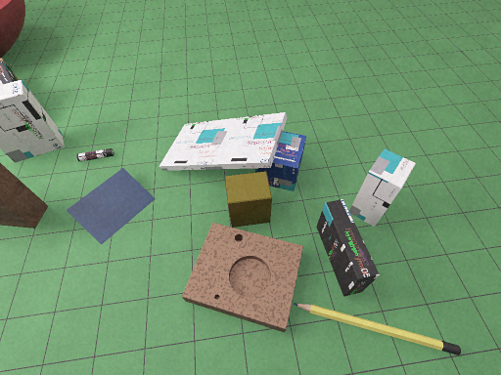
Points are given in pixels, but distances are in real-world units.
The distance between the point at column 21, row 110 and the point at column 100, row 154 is 95 millimeters.
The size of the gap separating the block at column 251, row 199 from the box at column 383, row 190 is 91 millimeters.
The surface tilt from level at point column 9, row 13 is 80 degrees.
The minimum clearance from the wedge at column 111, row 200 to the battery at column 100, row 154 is 44 millimeters.
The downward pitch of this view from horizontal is 55 degrees.
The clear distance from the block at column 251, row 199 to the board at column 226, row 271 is 7 millimeters.
